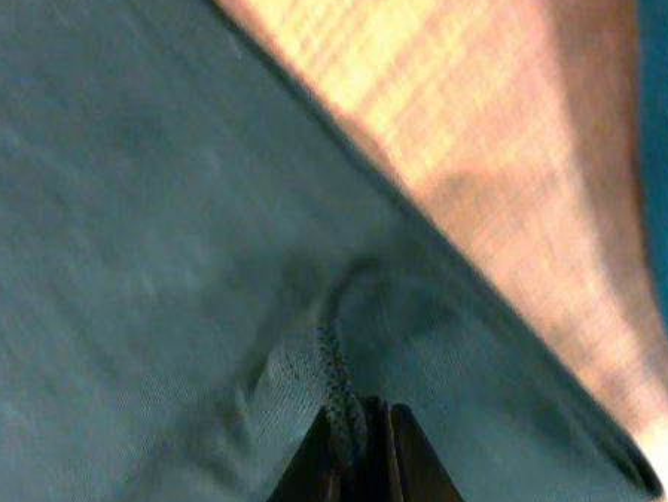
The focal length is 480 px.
The range from the camera to the point at x=186, y=304 is 13.3 centimetres.
The range from the camera to the point at x=567, y=361 is 11.2 centimetres.
Straight-line distance, the point at x=87, y=373 to the point at x=603, y=64: 15.6 centimetres.
The point at x=466, y=172 appears at a camera distance of 11.0 centimetres.
